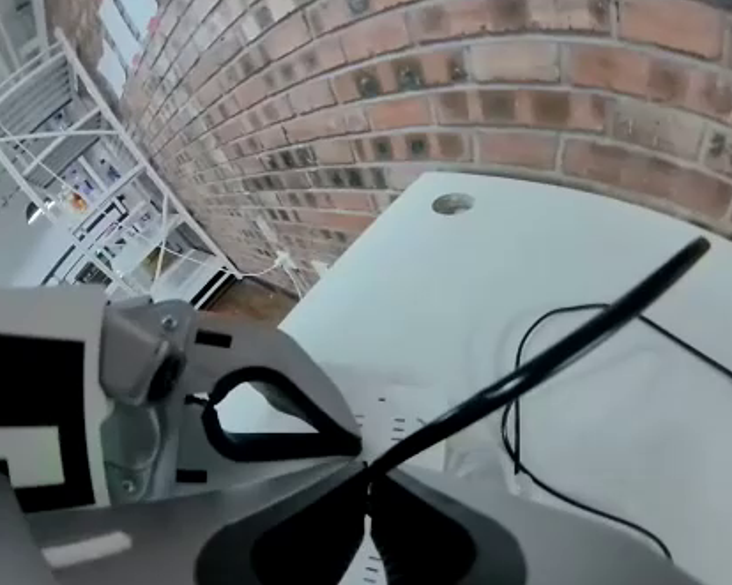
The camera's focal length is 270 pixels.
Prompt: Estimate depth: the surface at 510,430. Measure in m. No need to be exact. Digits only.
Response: 0.16

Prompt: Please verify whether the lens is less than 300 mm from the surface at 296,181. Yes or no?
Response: no

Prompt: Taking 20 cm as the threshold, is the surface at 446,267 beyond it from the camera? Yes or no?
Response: yes

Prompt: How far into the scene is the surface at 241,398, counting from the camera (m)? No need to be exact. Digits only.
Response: 0.25

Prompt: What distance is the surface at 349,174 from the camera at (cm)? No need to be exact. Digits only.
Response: 57

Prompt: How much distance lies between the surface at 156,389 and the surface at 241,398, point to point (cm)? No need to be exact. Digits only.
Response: 20

